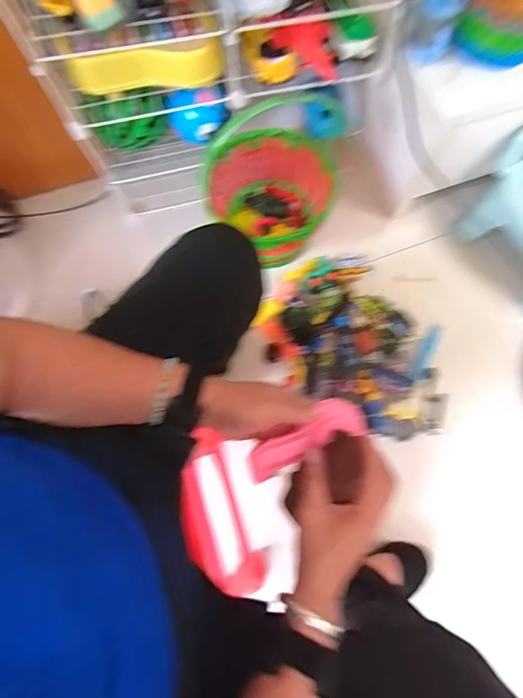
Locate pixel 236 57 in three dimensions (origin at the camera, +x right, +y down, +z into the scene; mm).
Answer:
(-51, -600, 708)

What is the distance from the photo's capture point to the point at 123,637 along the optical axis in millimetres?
296

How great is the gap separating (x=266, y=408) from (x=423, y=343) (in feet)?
1.908

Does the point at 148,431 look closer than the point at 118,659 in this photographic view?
No

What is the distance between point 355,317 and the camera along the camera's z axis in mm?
867

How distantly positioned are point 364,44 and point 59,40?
0.541 metres

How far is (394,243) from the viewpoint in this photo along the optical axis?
3.169 ft

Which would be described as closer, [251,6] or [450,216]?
[251,6]

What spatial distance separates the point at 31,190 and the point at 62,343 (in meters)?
0.994

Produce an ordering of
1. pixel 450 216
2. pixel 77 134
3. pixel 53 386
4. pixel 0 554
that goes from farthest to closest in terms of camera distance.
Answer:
pixel 450 216 → pixel 77 134 → pixel 53 386 → pixel 0 554

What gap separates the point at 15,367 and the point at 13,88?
0.792m

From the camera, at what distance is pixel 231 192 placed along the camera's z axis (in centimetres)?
96.0

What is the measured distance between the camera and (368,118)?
80.7cm

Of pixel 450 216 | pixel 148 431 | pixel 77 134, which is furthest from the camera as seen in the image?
pixel 450 216

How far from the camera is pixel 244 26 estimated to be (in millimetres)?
572

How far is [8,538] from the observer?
0.281 meters

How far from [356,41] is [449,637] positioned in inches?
35.19

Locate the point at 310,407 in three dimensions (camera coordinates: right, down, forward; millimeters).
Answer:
(52, 52, 412)

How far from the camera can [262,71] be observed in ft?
2.254

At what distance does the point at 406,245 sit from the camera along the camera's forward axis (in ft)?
3.183

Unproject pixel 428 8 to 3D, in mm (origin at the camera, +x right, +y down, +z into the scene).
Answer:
(298, -607, 574)

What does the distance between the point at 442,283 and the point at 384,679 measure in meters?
0.783
